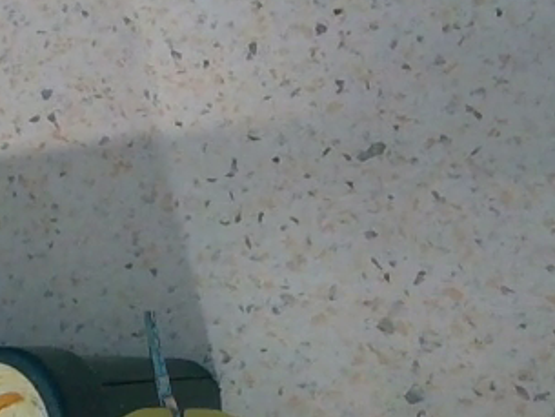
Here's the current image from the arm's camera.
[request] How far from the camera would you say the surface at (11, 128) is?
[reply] ~229 millimeters
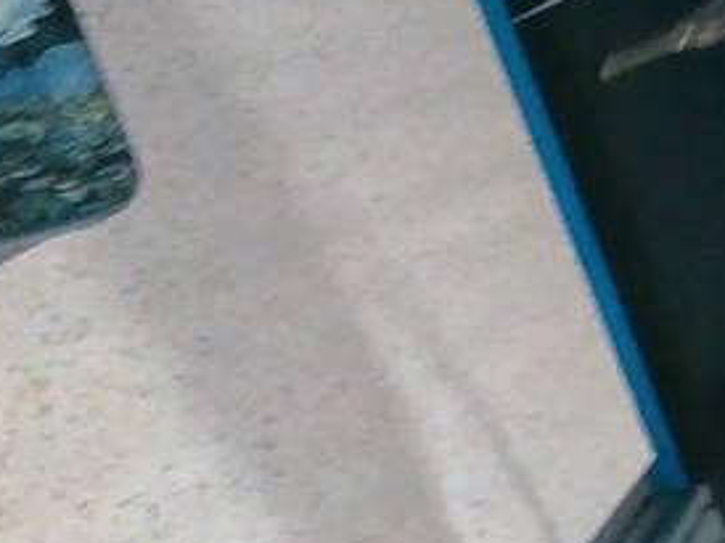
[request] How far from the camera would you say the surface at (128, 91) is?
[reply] ~411 millimeters
